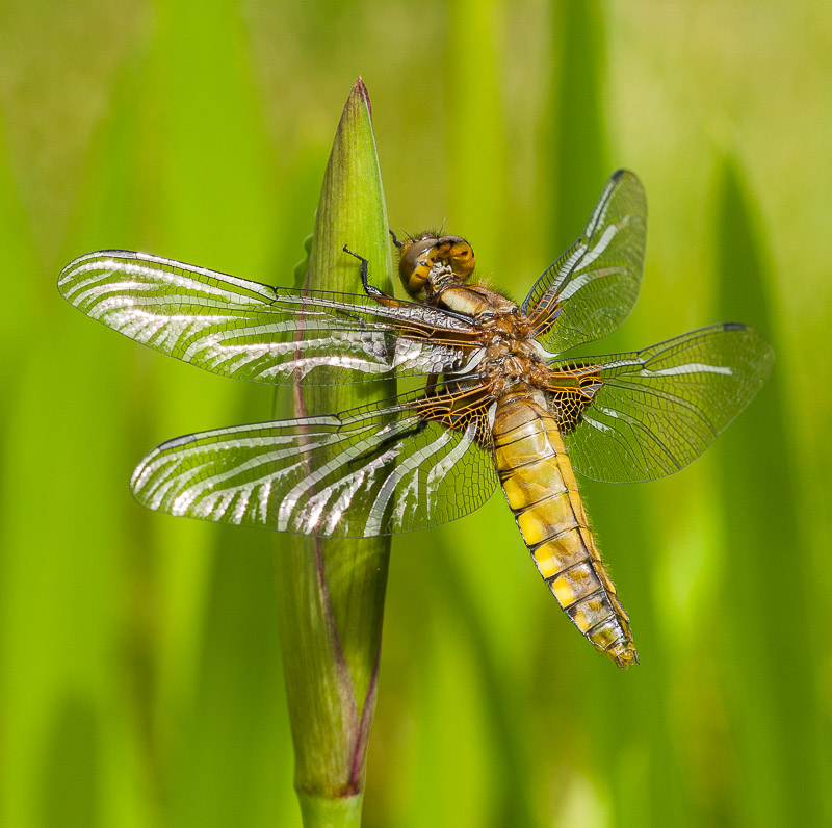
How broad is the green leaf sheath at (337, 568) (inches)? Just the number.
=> 0.4
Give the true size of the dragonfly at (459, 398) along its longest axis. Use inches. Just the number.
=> 2.9
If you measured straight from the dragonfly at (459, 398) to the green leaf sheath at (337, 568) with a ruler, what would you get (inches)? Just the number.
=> 1.0
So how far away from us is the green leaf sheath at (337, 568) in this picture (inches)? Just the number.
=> 4.3
